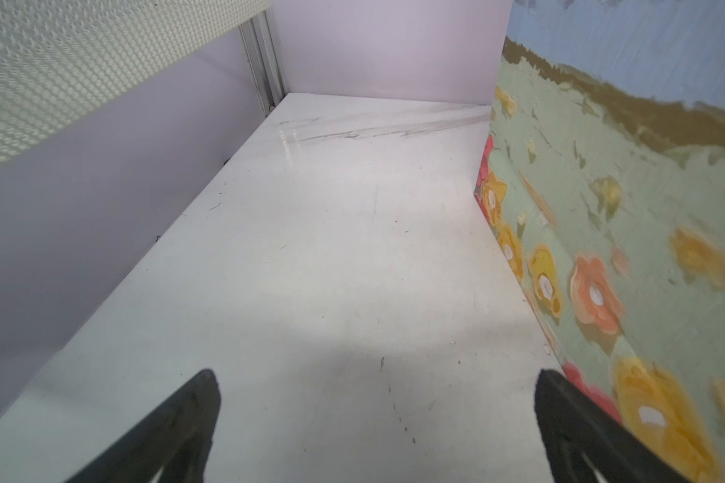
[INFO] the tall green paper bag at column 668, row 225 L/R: Right.
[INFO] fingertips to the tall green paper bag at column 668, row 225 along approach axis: 0.029 m.
